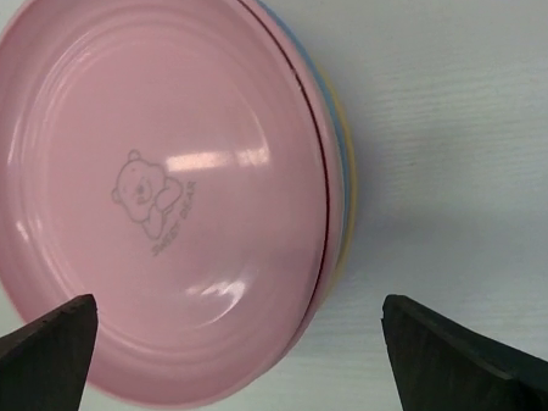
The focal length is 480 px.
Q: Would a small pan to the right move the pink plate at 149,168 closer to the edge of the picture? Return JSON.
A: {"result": "yes"}
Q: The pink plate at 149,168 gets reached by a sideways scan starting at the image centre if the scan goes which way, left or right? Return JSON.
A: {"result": "left"}
